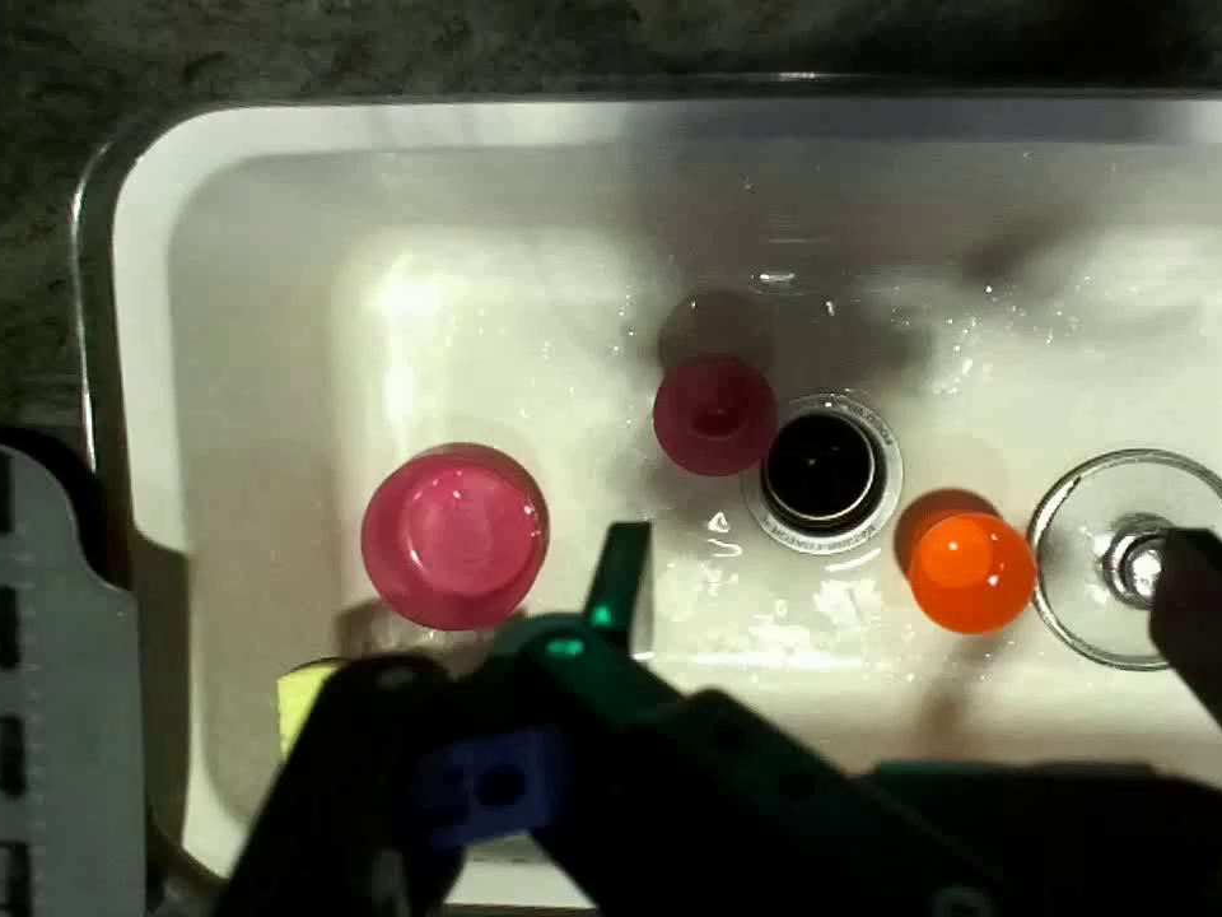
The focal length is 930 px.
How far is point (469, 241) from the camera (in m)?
0.635
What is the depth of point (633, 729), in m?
0.094
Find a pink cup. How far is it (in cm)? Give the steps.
Location: (716, 415)
Edges: (653, 415), (777, 415)
Size in the image = 777 − 653 = 124 px
True size ≈ 7.5 cm
Distance = focal length × true size ÷ size in the image = 930 × 7.5 ÷ 124 = 56.2 cm
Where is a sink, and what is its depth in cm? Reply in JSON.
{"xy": [541, 124], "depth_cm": 46.4}
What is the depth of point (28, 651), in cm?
44.0
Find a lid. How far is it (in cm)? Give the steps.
Location: (1080, 562)
Edges: (1058, 638), (1202, 465)
Size in the image = √((1202 − 1058)² + (638 − 465)²) = 225 px
True size ≈ 15.1 cm
Distance = focal length × true size ÷ size in the image = 930 × 15.1 ÷ 225 = 62.4 cm
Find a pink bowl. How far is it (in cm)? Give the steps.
Location: (456, 538)
Edges: (415, 623), (494, 449)
Size in the image = √((494 − 415)² + (623 − 449)²) = 191 px
True size ≈ 12.9 cm
Distance = focal length × true size ÷ size in the image = 930 × 12.9 ÷ 191 = 62.8 cm
